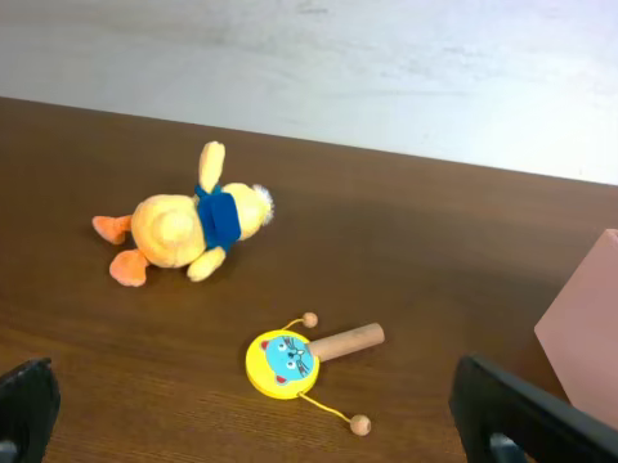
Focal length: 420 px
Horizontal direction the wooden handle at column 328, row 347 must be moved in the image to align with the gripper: left.
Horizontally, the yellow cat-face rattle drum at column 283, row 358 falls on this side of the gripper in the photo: right
